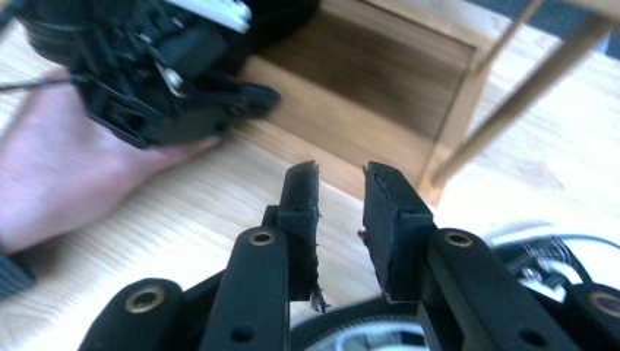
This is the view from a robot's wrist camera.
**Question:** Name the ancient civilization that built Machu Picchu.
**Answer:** The Inca

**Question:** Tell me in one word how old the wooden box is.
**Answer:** Unknown

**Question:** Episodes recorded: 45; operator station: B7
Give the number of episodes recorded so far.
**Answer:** 45 episodes

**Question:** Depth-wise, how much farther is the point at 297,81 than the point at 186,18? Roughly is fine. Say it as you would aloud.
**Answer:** Fourteen centimetres

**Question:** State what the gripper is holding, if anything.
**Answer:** Nothing; its jaws are empty.

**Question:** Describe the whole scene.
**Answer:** Two dark gripper jaws reach in from the bottom of the view over a light wood-grain surface. Beyond them is a wooden box-like piece with thin wooden rods beside it, and at the left a person's bare skin is visible next to a blurry black device. Cables and other dark parts are at the lower right.

